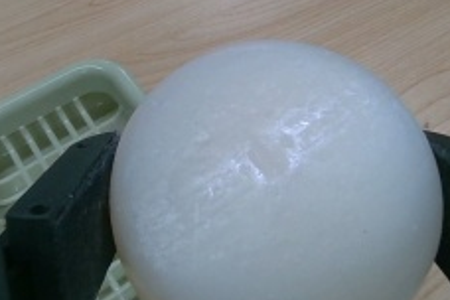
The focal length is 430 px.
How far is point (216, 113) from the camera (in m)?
0.077
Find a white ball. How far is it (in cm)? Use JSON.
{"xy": [277, 188], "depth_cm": 7.0}
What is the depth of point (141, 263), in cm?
7.2
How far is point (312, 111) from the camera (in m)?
0.075
